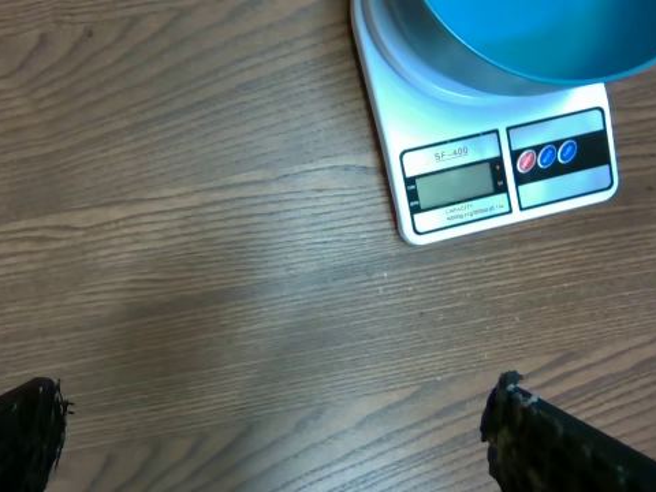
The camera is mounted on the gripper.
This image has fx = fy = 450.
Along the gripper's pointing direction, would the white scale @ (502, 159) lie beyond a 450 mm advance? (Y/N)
N.
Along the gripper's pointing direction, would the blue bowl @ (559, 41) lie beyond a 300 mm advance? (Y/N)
N.
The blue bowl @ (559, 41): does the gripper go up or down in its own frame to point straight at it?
Up.
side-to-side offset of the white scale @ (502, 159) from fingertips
Right 14.5 cm.
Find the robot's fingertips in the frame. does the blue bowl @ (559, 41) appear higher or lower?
Higher.
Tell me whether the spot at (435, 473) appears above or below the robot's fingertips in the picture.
Below.
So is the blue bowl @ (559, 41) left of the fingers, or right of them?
Right.
